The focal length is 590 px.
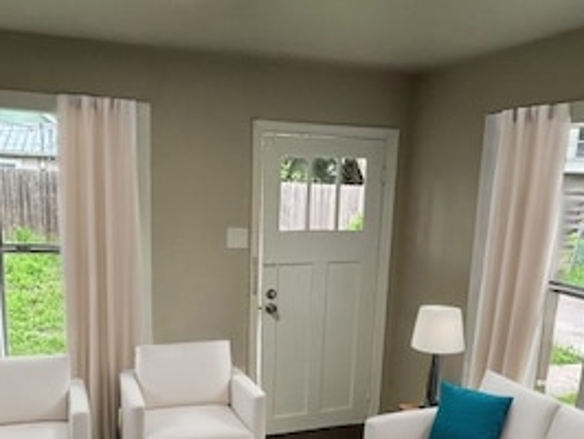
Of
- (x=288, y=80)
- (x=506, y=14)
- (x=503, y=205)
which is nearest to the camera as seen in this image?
(x=506, y=14)

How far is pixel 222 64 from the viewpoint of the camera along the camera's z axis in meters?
4.00

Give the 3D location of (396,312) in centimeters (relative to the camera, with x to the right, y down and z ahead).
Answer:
(79, 75, 451)

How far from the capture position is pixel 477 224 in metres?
3.67

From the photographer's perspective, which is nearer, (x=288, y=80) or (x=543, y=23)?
(x=543, y=23)

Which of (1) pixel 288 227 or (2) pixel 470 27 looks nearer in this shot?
(2) pixel 470 27

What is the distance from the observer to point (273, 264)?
13.7 ft

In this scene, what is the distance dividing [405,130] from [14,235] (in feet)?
9.10

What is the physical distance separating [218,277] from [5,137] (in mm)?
1582

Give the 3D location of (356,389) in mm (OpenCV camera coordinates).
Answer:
(499, 1352, 4487)

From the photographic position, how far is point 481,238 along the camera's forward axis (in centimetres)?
366

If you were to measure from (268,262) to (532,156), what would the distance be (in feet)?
5.93

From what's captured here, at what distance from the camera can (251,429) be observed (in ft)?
10.9

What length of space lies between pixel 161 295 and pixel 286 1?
209 cm

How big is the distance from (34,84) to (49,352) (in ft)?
5.54

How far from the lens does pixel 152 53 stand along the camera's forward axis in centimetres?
386

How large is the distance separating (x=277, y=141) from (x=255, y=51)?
2.05ft

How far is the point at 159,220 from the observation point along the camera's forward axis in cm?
392

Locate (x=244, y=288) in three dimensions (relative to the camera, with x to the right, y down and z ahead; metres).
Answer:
(-0.34, 0.51, 4.14)

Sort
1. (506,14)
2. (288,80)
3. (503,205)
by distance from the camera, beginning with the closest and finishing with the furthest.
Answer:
1. (506,14)
2. (503,205)
3. (288,80)

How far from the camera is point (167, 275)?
3.97 meters

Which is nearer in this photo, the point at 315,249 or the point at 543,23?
the point at 543,23

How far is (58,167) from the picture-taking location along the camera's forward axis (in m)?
3.66
